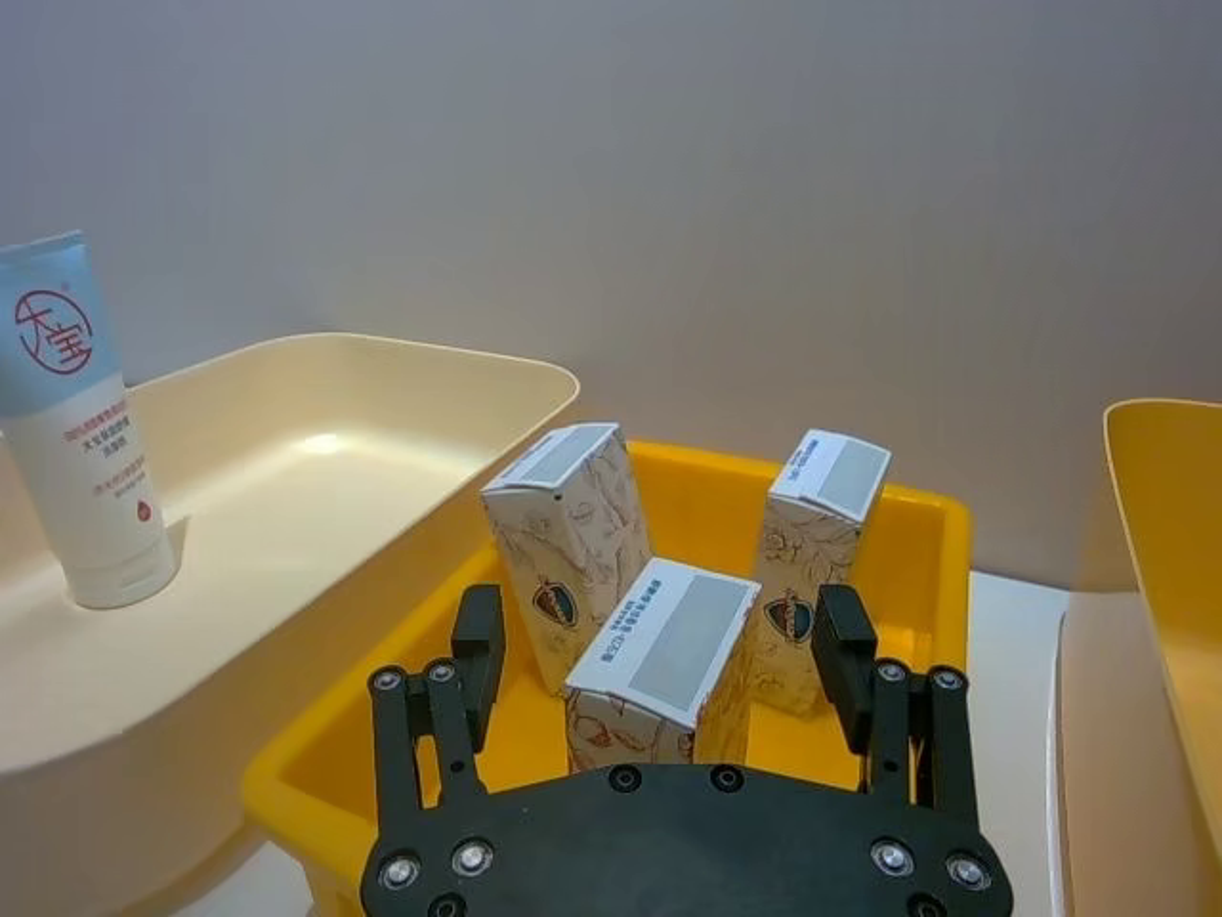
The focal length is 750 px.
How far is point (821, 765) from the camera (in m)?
0.28
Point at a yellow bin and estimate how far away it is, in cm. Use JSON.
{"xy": [308, 788], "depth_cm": 20.9}
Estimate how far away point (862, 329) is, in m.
0.38
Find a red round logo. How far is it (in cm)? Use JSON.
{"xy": [52, 325], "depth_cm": 33.0}
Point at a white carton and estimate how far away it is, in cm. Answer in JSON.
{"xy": [659, 688], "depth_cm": 18.1}
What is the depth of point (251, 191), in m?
0.52
